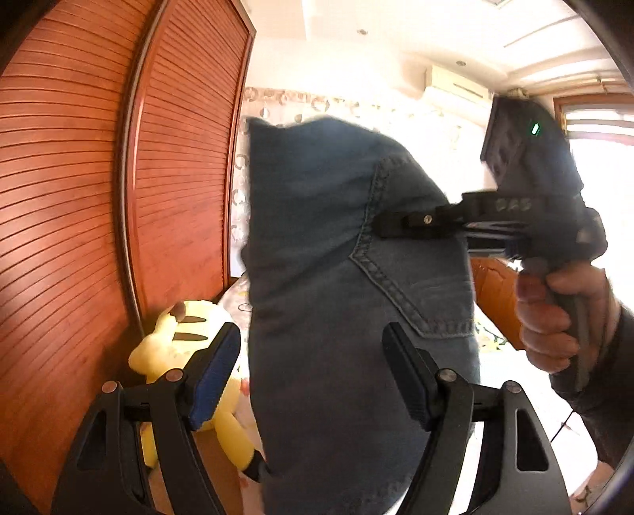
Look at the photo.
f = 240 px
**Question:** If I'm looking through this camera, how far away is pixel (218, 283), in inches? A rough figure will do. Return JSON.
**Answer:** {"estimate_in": 44}

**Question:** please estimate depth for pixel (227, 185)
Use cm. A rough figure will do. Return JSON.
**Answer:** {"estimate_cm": 107}

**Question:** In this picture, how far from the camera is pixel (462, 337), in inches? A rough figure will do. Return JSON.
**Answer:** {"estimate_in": 4}

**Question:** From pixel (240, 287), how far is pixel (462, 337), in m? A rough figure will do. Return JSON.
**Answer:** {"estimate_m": 1.16}

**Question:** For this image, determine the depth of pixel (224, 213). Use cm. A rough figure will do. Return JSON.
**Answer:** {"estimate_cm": 110}

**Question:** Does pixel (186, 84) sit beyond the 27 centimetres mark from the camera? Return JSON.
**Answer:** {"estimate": true}

